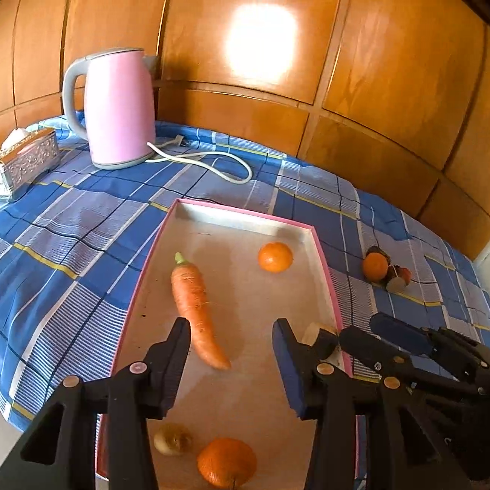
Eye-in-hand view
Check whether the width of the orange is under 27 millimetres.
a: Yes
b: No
b
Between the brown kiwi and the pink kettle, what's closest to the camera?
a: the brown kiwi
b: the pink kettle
a
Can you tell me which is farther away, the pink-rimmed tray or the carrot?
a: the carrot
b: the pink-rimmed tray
b
